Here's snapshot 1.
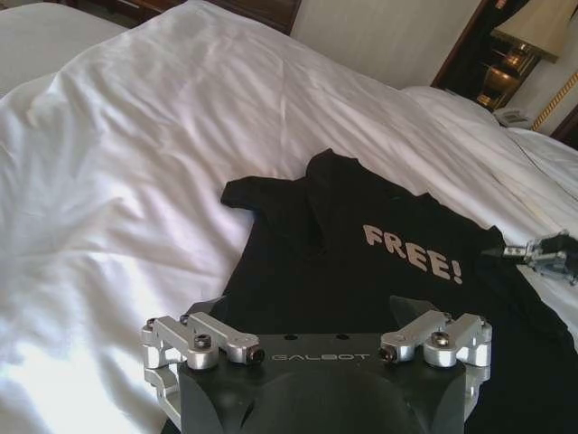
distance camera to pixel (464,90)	351.4 cm
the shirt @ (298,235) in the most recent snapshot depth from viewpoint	44.6 cm
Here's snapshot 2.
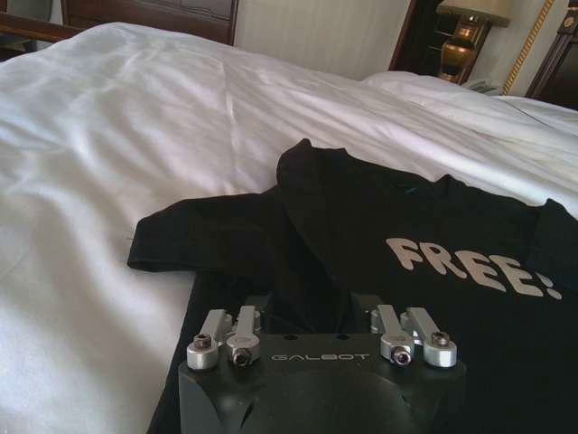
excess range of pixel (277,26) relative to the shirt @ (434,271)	279.4 cm
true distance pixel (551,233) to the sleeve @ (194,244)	44.4 cm
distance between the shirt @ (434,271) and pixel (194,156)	27.8 cm
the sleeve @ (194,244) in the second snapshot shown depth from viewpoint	23.3 cm
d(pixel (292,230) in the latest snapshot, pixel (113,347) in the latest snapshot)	15.5 cm
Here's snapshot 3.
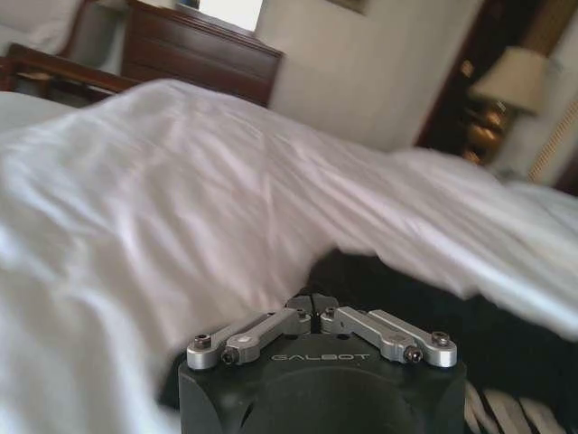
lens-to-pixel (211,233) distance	43.3 cm
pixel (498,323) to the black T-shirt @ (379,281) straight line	18.2 cm
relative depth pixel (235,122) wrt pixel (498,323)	52.5 cm
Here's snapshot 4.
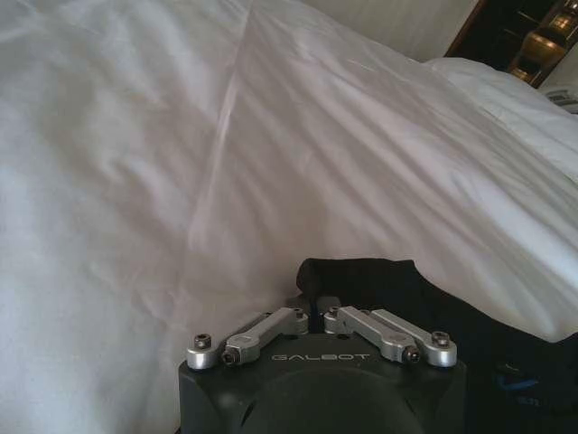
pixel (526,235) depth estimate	40.9 cm
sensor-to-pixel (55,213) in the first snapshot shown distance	37.3 cm
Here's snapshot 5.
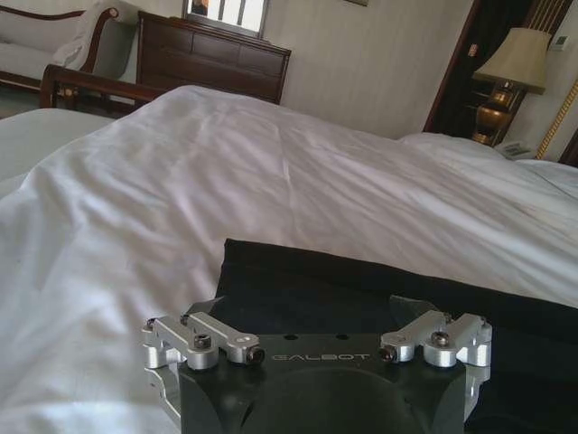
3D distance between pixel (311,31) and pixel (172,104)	254.0 cm
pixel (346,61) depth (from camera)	333.4 cm
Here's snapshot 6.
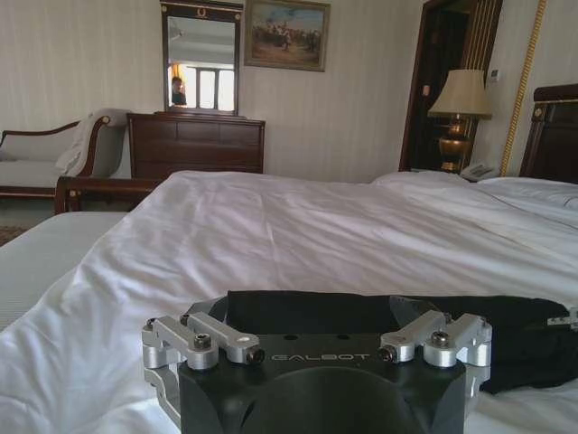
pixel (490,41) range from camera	259.2 cm
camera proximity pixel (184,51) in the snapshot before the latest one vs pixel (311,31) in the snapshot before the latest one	pixel (184,51) in the snapshot before the latest one
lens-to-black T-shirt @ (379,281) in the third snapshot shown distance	46.7 cm
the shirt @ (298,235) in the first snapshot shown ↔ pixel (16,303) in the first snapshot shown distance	28.5 cm
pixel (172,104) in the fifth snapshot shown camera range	111.5 cm
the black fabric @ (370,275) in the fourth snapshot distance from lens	25.7 cm
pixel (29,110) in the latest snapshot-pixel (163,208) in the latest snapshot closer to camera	pixel (163,208) in the latest snapshot
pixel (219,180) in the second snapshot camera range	36.7 cm
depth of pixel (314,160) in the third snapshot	91.6 cm
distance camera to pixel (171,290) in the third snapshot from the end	18.0 cm
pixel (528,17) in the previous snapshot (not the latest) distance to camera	249.9 cm
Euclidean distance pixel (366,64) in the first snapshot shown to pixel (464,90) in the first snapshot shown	101.6 cm
